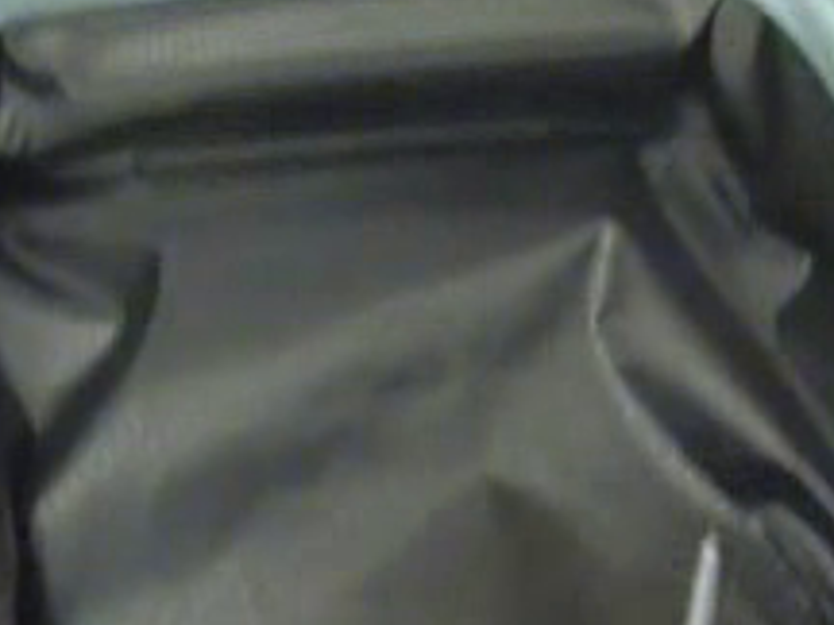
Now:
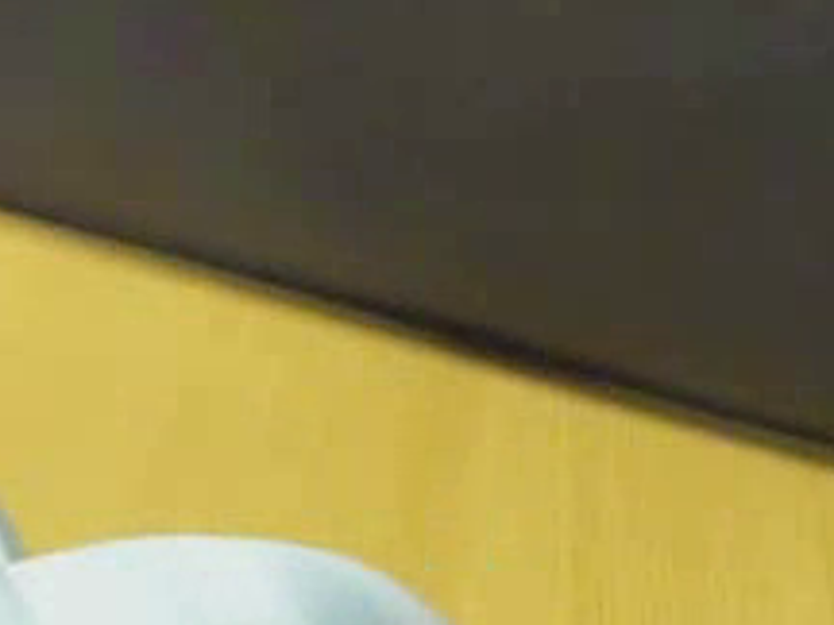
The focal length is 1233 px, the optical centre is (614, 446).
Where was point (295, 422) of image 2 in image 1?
out of view
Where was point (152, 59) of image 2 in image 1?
out of view
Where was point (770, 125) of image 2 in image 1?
out of view
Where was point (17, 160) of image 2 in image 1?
out of view
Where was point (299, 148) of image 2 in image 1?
out of view
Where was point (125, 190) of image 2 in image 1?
out of view
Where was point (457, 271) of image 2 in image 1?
out of view
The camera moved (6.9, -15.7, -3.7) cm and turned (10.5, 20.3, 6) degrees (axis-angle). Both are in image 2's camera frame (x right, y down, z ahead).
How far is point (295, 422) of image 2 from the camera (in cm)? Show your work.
In image 1: out of view, so can't triangulate
Depth by eye ≈ 56.2 cm
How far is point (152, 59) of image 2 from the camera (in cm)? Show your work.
In image 1: out of view, so can't triangulate
Depth by eye ≈ 51.8 cm
